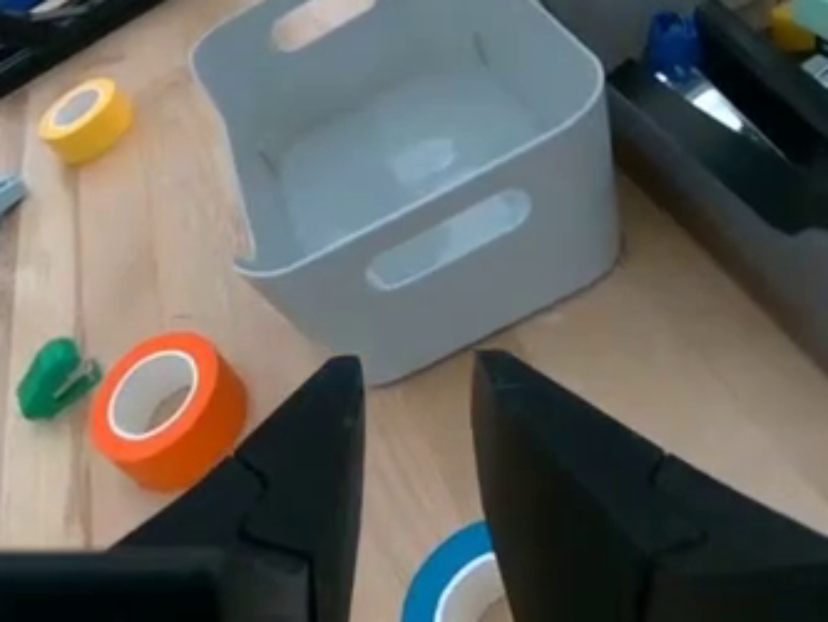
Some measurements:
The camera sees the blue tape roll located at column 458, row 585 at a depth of 22.8 cm.
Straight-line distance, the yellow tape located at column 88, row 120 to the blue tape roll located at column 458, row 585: 40.2 cm.
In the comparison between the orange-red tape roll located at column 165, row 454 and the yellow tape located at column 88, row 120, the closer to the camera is the orange-red tape roll.
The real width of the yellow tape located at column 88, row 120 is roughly 5.6 cm.
